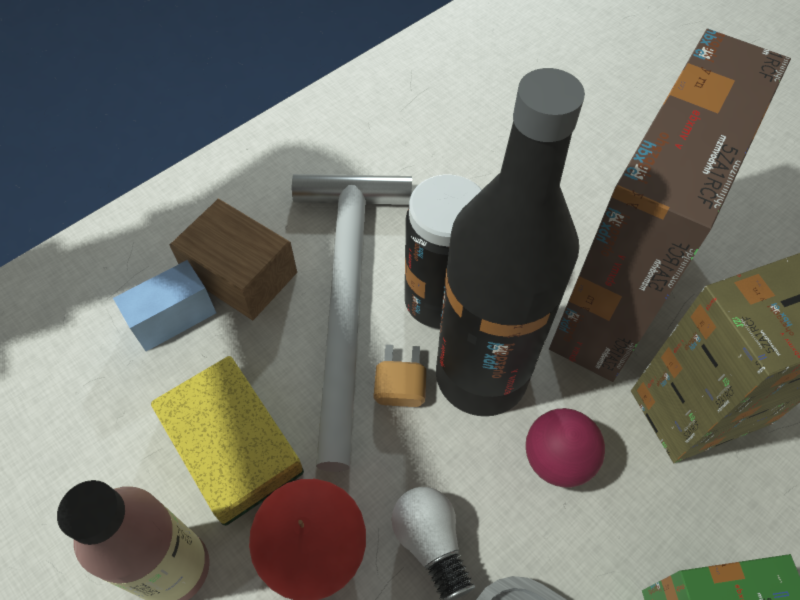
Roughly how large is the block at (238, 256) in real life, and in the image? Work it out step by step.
Actual span: about 9.1 cm
Opposite edges: (197, 218), (277, 292)
Span in the image = sqrt((277 - 197)^2 + (292 - 218)^2) = 109 px
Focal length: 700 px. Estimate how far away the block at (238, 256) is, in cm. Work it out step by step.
Distance = focal length * actual span / span in the image = 700 * 9.1 / 109 = 58.4 cm
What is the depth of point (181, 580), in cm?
45.2
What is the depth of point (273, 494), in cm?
46.9
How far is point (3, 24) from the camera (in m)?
1.862
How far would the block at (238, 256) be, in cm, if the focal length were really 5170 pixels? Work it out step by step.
Distance = focal length * actual span / span in the image = 5170 * 9.1 / 109 = 431.6 cm
